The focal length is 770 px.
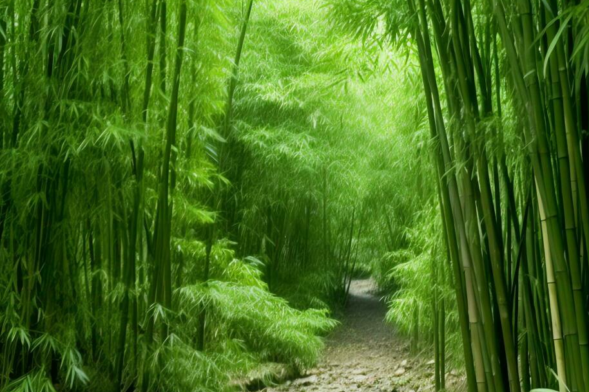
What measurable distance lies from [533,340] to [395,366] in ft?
16.4

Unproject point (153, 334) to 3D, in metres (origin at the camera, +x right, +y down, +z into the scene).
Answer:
(-0.65, 0.64, 3.55)

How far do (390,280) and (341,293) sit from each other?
65 cm

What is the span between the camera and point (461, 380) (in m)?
5.13

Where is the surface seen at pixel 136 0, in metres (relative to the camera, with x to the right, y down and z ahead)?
(-0.70, -0.86, 3.38)

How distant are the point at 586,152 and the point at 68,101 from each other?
202cm

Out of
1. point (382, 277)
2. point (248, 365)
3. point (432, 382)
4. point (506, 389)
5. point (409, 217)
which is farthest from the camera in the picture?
point (382, 277)

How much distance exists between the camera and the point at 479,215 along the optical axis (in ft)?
7.64

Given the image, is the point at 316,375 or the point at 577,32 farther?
the point at 316,375

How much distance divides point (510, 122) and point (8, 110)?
2.06m

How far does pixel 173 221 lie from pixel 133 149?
2.33 feet

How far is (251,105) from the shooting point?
663 centimetres

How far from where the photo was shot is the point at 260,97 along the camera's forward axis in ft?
21.0

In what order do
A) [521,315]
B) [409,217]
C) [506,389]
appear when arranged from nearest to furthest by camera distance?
[506,389], [521,315], [409,217]

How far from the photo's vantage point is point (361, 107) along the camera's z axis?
24.2 feet

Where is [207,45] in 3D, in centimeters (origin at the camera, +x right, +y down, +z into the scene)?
(-44, -77, 390)

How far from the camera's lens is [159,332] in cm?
358

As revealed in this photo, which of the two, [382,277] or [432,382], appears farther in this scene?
[382,277]

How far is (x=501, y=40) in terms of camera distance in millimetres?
2409

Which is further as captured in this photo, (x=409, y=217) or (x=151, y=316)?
(x=409, y=217)

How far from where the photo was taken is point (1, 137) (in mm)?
3288

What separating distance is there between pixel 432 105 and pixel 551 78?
29.0 inches

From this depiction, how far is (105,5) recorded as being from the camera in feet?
10.6
